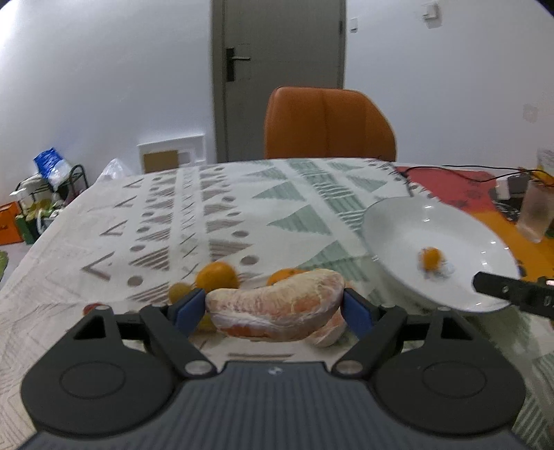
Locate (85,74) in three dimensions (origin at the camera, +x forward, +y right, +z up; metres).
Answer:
(1.108, -1.245, 1.029)

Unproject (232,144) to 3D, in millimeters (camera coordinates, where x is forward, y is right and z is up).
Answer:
(1647, -284, 581)

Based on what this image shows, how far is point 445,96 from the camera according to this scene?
780 mm

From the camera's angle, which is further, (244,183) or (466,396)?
(244,183)

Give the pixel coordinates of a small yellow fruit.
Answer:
[178, 293]

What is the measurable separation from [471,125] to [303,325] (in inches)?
40.27

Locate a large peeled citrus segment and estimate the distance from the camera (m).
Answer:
(277, 312), 0.116 m

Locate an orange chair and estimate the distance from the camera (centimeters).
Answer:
(329, 125), 79.3 centimeters

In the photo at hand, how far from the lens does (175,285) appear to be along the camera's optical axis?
21.1 cm

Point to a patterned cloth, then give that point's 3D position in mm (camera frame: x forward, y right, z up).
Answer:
(208, 215), at (342, -91, 22)

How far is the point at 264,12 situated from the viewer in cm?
118.8

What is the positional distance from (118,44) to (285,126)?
140.2 centimetres

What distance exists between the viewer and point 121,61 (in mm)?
1151

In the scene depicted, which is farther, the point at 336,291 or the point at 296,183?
the point at 296,183

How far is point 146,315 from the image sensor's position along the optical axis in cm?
8.5

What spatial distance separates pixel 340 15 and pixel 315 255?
6.039 ft

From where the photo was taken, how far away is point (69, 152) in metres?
1.34

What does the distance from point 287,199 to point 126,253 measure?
235 millimetres

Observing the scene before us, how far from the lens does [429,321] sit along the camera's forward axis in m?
0.08

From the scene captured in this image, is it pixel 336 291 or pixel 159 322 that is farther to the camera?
pixel 336 291

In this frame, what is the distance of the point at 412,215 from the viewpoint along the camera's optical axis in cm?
31.0
